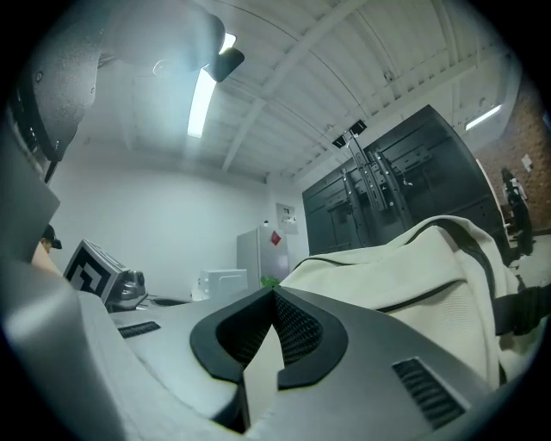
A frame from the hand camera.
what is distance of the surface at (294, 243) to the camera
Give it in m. Depth: 2.418 m.
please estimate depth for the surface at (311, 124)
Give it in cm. 173.7 cm from the camera.
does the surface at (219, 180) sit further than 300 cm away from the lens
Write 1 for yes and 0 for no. 0
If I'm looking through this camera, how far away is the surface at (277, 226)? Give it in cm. Around 232.2 cm.
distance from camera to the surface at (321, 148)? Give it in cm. Close to 221.0 cm.
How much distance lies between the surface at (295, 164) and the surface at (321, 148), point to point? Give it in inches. 24.8 in
